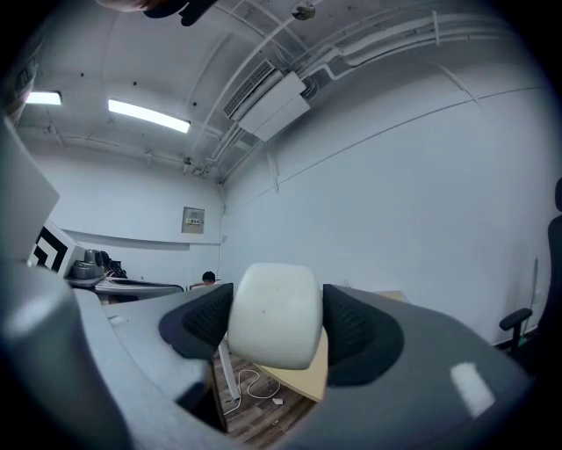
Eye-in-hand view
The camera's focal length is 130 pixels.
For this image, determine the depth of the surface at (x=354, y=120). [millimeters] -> That's 1073 mm.
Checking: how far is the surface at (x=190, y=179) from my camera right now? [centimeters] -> The surface at (x=190, y=179) sits about 239.8 cm away.
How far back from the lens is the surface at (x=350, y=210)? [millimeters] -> Approximately 1058 mm.
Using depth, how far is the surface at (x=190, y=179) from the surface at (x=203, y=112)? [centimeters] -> roughly 146.2 cm
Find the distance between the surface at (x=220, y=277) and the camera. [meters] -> Depth: 2.559 m.
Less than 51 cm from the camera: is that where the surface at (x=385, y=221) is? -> no
